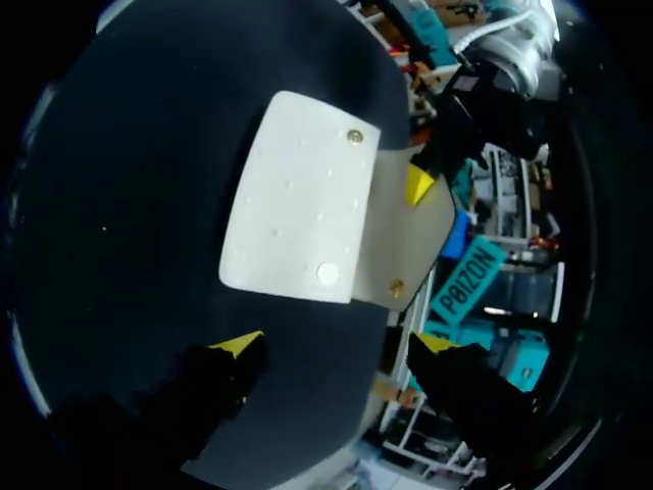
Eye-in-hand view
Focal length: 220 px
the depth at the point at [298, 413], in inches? About 12.1 inches.
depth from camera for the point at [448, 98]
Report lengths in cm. About 14.4 centimetres.
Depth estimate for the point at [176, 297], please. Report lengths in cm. About 16.6 centimetres.
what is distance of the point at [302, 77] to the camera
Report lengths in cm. About 24.0 centimetres.
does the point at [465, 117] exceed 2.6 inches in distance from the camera Yes.
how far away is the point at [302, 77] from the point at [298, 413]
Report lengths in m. About 0.556 metres.
